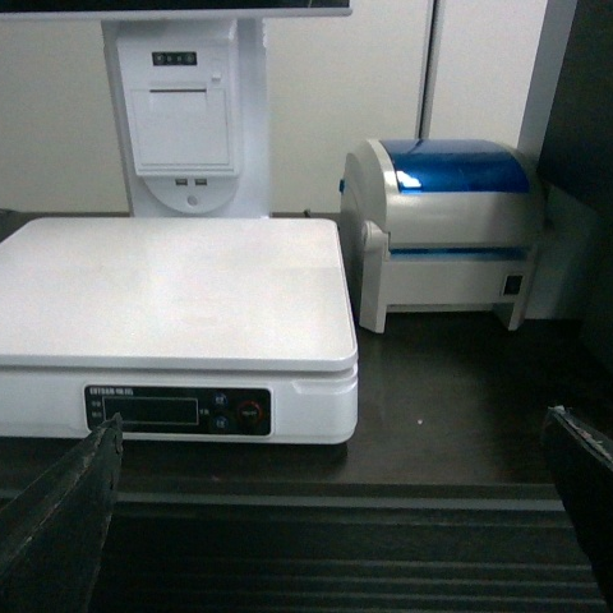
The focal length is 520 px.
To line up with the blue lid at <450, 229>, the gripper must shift right.
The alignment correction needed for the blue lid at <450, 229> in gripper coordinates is 0.146 metres to the right and 0.100 metres down.
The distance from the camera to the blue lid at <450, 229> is 0.483 metres.
